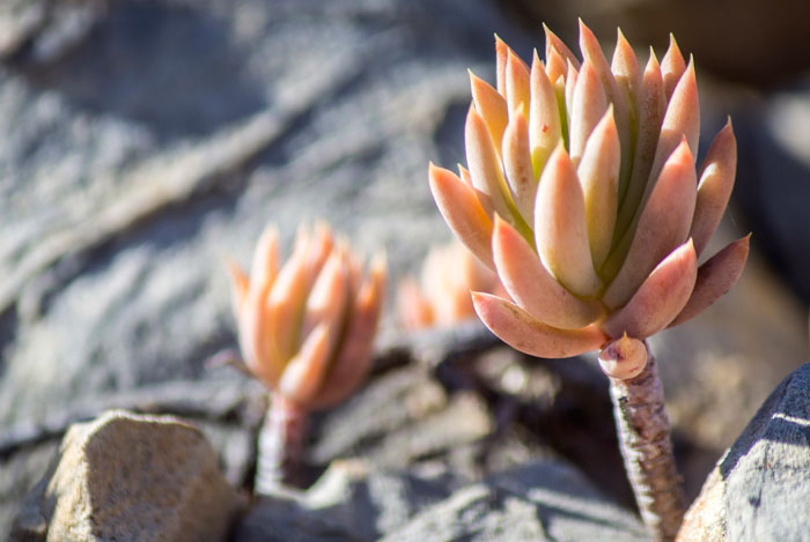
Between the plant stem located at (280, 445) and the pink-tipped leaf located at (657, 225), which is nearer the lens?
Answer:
the pink-tipped leaf
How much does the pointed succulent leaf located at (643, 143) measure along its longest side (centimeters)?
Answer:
approx. 2.6 cm
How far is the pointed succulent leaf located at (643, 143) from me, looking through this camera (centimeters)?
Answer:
approx. 15.6 cm
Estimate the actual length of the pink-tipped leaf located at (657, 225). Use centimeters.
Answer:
approx. 2.3 cm
